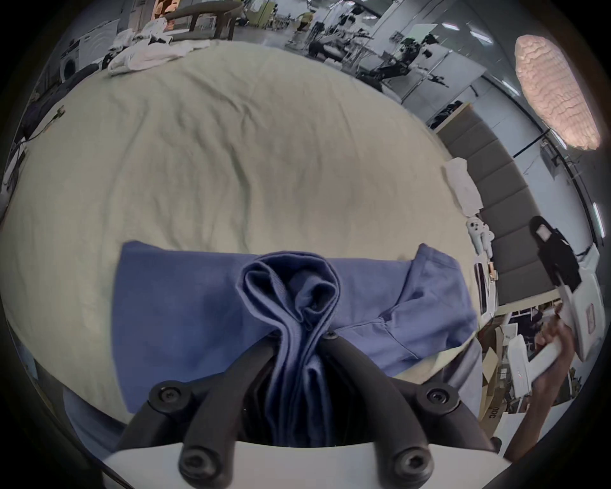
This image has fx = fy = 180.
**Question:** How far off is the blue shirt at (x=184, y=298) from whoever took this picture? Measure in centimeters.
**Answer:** 11.3 centimeters

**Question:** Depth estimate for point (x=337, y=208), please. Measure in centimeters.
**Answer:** 22.3 centimeters

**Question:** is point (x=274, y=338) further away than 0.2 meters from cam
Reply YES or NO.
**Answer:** NO

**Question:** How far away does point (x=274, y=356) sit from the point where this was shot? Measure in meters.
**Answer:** 0.073 meters

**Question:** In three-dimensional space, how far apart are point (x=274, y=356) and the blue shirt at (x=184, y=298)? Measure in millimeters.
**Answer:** 88 millimeters

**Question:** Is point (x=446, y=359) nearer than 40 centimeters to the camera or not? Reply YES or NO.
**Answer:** YES

